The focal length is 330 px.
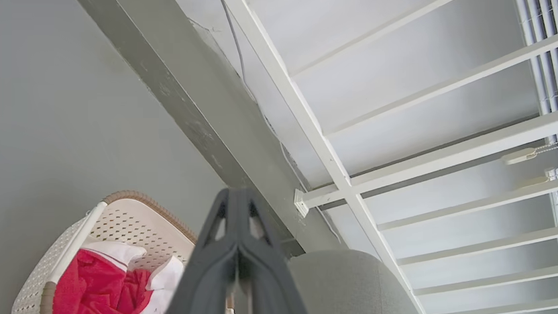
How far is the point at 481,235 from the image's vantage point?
1.144 metres

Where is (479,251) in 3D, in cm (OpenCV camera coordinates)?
(63.0, 30.3, 110.9)

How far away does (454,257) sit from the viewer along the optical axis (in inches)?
45.24

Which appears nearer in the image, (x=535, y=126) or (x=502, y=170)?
(x=535, y=126)

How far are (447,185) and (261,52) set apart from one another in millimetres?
797

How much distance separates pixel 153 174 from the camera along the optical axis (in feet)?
2.130

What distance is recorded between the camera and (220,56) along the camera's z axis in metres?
0.971

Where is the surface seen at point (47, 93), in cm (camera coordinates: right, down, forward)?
(-38.7, -11.0, 49.6)

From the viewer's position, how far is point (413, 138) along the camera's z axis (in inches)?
42.23

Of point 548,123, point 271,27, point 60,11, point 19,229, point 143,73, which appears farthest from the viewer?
point 271,27

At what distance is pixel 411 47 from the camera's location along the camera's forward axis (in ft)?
3.160

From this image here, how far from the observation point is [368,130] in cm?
109.2

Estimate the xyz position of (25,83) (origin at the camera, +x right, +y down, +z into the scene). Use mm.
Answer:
(-405, -121, 467)

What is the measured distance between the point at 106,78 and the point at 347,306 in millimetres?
654

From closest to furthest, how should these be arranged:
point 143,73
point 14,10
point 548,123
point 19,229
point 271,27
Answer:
1. point 19,229
2. point 14,10
3. point 143,73
4. point 548,123
5. point 271,27

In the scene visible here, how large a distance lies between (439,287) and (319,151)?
0.763 metres

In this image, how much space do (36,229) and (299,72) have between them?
0.649 metres

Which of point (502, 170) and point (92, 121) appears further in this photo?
point (502, 170)

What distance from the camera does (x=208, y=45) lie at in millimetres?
929

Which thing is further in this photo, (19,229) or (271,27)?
(271,27)

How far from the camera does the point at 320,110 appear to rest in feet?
3.548

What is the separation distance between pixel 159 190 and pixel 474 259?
1085 mm

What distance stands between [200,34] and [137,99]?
0.322 metres
